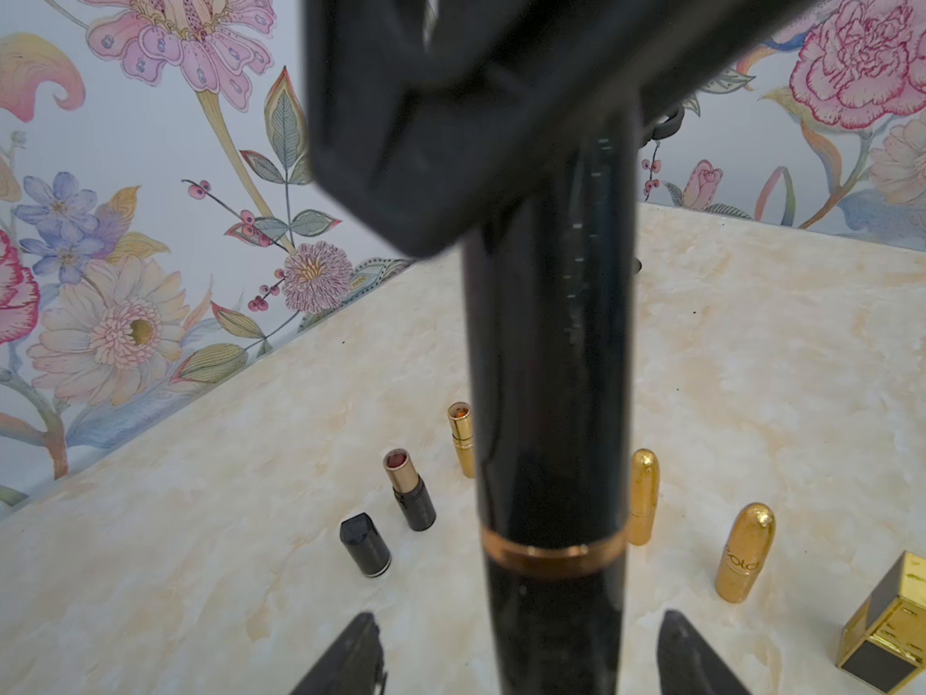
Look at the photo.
[request] How far apart sideways are the gripper tips and the black cap seen at x=361, y=538, and in what direction?
[reply] left by 9.6 centimeters
[request] Is the gripper going to be short of the black cap seen at x=361, y=538 even after moving 9.1 centimeters in the direction it points? Return a boolean.
[reply] true
